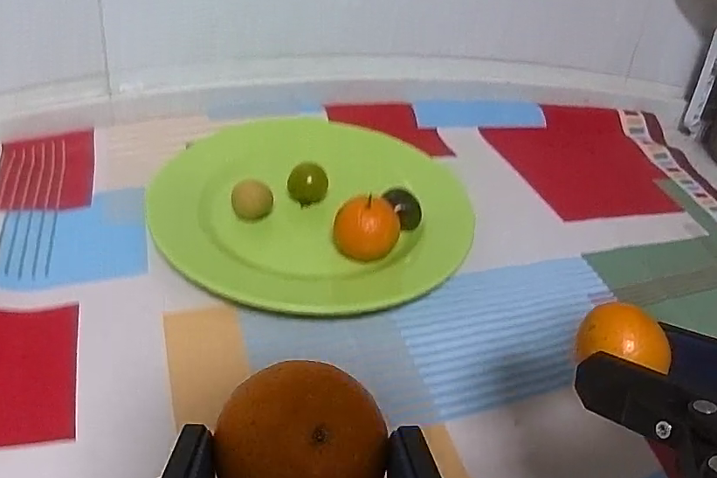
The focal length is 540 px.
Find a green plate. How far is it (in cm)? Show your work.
Location: (285, 264)
Edges: (147, 217), (473, 217)
Apparent size = 473 - 147 = 326 px
Real size: about 21.5 cm
Distance from the camera = focal length * real size / apparent size = 540 * 21.5 / 326 = 35.6 cm
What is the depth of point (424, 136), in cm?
46.2
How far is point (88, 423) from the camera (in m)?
0.24
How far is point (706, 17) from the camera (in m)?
0.47
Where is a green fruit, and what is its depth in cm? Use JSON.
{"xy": [308, 181], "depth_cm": 35.6}
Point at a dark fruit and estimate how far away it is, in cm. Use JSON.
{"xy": [405, 204], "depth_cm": 34.0}
